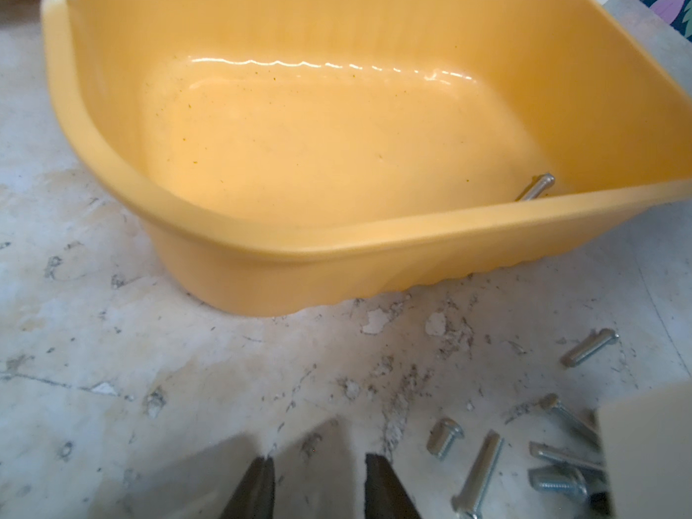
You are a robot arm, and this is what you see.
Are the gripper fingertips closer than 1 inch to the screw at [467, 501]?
No
